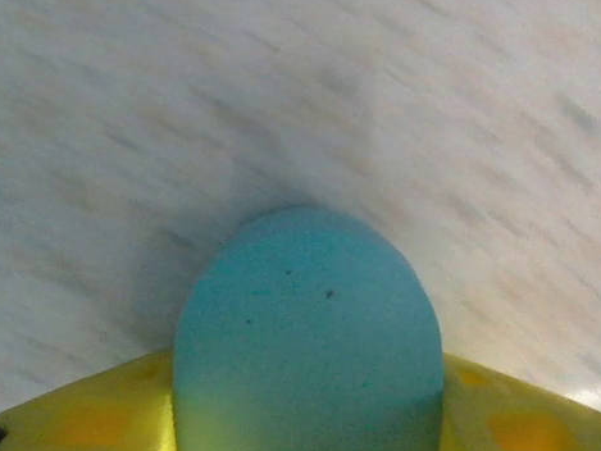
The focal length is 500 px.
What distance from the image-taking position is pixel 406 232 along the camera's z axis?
0.313 ft

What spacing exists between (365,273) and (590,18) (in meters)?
0.06

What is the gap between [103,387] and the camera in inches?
2.89

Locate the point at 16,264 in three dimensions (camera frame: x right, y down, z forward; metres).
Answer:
(-0.055, 0.007, 0.096)

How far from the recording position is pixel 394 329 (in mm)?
70

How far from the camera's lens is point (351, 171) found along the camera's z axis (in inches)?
3.64

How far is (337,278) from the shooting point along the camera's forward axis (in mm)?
69

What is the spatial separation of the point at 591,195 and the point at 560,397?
4.2 centimetres

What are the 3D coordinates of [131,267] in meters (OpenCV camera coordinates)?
(-0.033, 0.008, 0.096)

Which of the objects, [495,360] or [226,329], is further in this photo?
[495,360]

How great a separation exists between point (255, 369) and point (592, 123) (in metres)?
0.07

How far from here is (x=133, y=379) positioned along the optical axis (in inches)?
2.98

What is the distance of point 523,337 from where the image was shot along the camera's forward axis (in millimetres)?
101

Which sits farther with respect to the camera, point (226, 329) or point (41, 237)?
point (41, 237)

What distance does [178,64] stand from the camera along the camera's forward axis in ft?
0.29

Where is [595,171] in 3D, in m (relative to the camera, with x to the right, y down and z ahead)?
(0.056, -0.010, 0.093)

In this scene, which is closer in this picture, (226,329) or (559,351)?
(226,329)

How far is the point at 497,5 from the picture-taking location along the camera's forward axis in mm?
86

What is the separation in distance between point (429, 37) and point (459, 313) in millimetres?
53

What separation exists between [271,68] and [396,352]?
2.07 inches

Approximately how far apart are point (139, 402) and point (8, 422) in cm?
1.6
